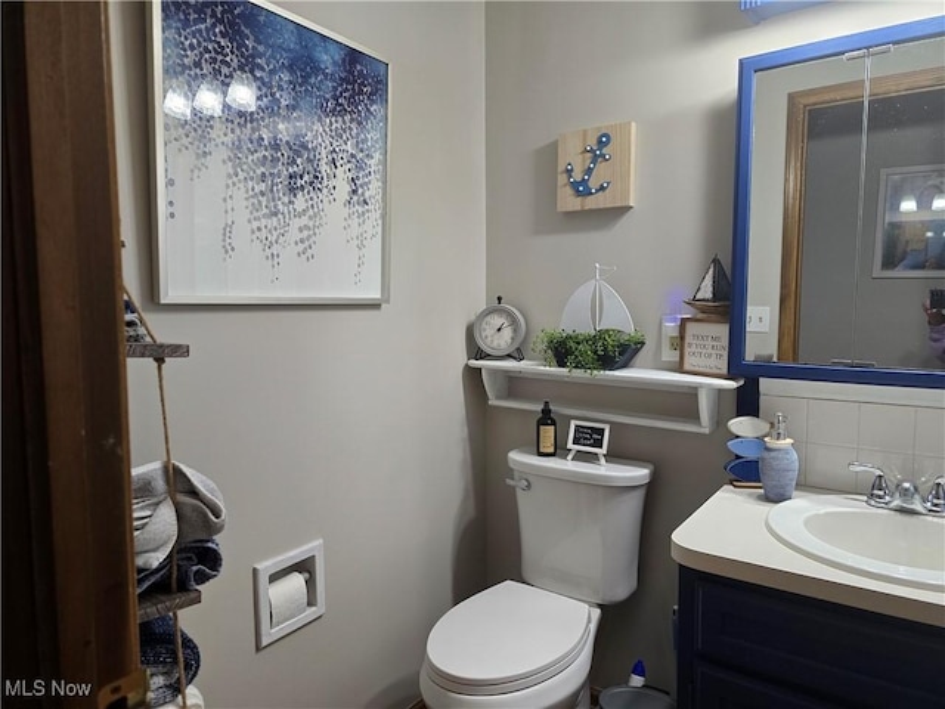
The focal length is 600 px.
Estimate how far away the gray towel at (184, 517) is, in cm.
94.9
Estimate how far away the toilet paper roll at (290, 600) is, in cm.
143.9
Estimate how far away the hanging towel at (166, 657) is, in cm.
101.8
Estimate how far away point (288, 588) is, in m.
1.449
